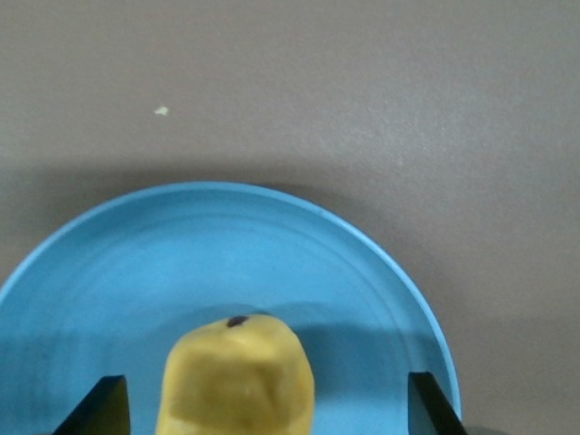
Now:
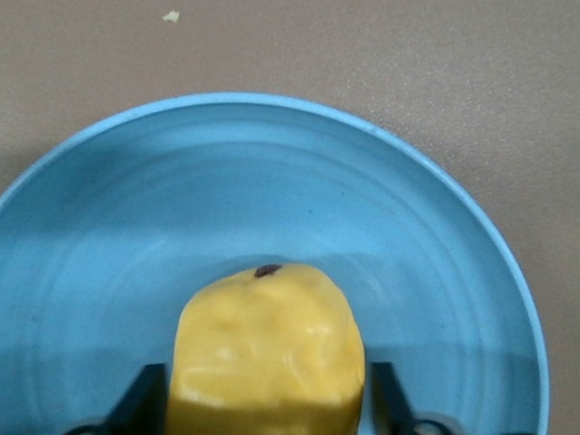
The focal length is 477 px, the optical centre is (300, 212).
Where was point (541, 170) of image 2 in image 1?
[460, 234]
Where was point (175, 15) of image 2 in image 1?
[164, 110]
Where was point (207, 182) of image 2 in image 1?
[190, 245]
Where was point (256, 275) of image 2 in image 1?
[228, 325]
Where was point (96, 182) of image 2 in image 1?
[99, 246]
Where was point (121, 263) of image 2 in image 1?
[118, 310]
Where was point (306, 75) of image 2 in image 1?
[271, 158]
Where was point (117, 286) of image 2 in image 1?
[115, 329]
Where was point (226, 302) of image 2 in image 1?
[205, 347]
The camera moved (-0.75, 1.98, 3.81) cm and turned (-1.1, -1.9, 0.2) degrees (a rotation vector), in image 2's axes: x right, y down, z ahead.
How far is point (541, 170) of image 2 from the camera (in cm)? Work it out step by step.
Same point in image 1: (460, 234)
Lens distortion: small
Without the rotation = (460, 234) rotated by (1.1, 1.9, -0.2) degrees = (478, 224)
Shift in x = 478 − 541 = -63 px
Pixels from centre = 478 − 300 = 178 px
Depth = (focal length × move right − pixels from centre × move ahead) / shift = (477 × (-0.75) − 178 × 3.81) / (-63) = (-357.75 − 678.18) / (-63) = -1035.93 / (-63) = 16.4 cm
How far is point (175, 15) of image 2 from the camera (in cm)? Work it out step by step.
Same point in image 1: (164, 110)
Lens distortion: small
Without the rotation = (164, 110) rotated by (1.1, 1.9, -0.2) degrees = (180, 102)
Shift in y = 102 − 15 = 87 px
Pixels from centre = 102 − 212 = -110 px
Depth = (focal length × move down − pixels from centre × move ahead) / shift = (477 × 1.98 − (-110) × 3.81) / 87 = (944.46 − (-419.1)) / 87 = 1363.56 / 87 = 15.7 cm
